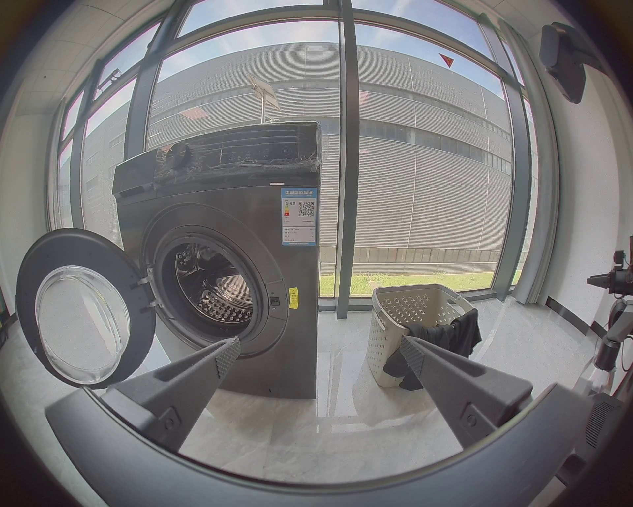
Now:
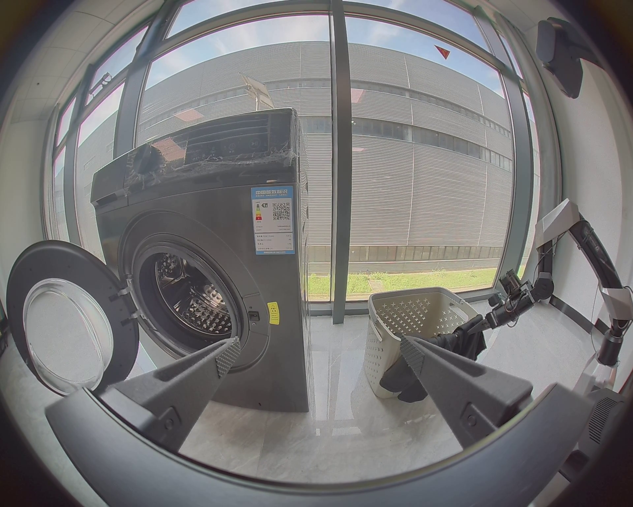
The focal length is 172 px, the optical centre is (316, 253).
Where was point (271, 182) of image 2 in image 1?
[299, 184]
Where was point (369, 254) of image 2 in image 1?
[369, 256]
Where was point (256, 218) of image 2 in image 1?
[284, 214]
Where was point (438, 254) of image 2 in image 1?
[439, 256]
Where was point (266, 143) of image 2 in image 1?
[296, 151]
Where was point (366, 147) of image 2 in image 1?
[369, 149]
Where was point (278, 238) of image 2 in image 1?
[302, 231]
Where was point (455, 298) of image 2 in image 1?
[453, 295]
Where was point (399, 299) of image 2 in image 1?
[401, 294]
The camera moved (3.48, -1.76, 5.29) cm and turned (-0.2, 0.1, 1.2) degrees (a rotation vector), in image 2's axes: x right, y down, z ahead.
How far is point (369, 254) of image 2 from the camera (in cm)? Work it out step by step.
Match in image 1: (369, 256)
Lens distortion: small
With the camera's turn undone = (369, 256) rotated by (0.2, -0.1, -1.2) degrees = (369, 254)
Shift in x = 369 - 369 = 0 px, too small to triangulate
Depth by eye ~ 101.3 cm
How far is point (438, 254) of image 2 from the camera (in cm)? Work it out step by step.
Match in image 1: (439, 256)
Lens distortion: too large to triangulate
Depth by eye ~ 101.1 cm
